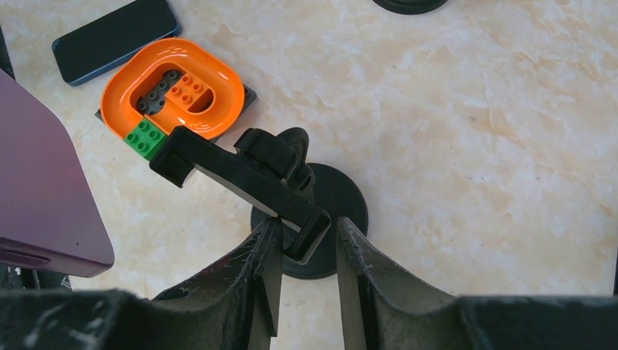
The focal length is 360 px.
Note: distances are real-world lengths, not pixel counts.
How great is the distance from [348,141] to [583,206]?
23.8 centimetres

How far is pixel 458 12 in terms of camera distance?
1.341 ft

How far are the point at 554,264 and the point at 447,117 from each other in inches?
6.83

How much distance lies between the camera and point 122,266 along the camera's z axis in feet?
1.146

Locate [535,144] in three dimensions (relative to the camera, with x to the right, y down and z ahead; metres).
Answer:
(0.233, -0.032, 0.356)

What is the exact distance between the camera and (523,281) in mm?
318

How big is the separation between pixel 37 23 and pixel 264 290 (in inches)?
20.85

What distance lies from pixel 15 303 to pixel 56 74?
491mm

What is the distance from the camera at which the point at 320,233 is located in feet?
0.452

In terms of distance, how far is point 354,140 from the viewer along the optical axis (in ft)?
1.216

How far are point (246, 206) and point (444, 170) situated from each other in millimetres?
202

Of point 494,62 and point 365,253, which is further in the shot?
point 494,62

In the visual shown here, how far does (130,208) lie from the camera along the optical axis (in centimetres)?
36.6

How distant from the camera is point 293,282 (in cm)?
33.3

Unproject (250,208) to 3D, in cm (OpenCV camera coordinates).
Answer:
(-5.9, 3.4, 35.7)

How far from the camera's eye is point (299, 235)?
137mm

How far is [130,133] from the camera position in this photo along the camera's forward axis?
14.01 inches

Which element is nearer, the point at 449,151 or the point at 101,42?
the point at 449,151

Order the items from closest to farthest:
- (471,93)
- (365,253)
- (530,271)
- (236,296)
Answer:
(236,296), (365,253), (530,271), (471,93)

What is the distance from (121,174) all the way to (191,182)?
7.8 cm

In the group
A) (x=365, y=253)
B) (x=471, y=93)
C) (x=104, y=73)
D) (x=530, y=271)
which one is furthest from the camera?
(x=104, y=73)

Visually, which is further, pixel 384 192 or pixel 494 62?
pixel 494 62

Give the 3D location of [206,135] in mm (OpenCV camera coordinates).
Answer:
(-102, -40, 356)
